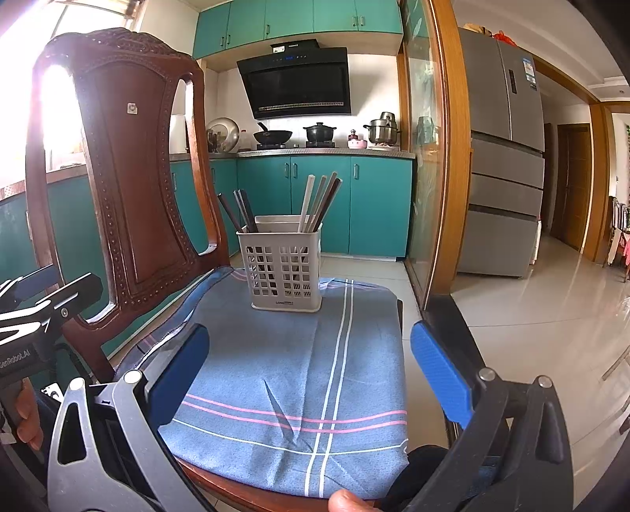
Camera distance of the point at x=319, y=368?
0.305 meters
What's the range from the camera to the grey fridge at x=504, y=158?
1.131 meters
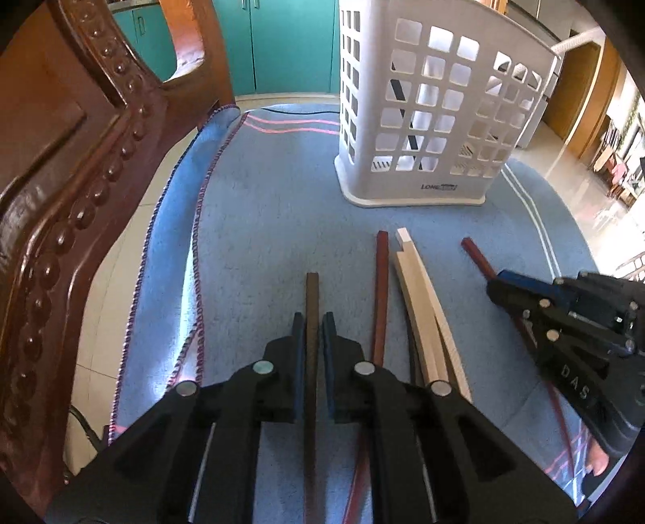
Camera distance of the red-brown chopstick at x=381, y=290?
0.134 meters
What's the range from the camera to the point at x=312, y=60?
1.015 meters
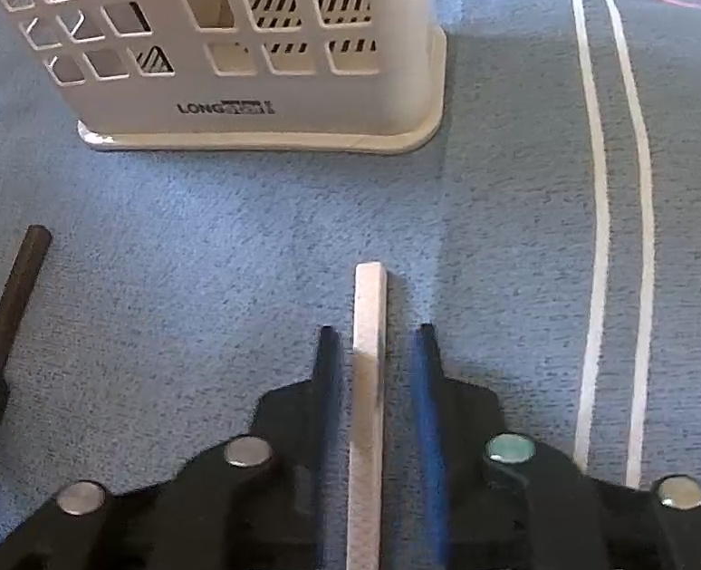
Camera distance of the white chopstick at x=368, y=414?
0.125 meters
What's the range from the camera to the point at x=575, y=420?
0.119 meters
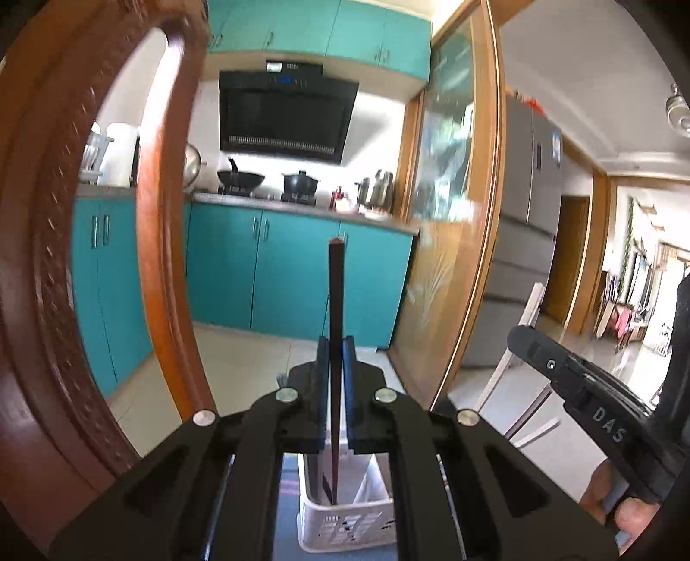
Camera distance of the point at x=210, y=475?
0.049 meters
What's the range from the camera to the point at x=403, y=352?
1.399 meters
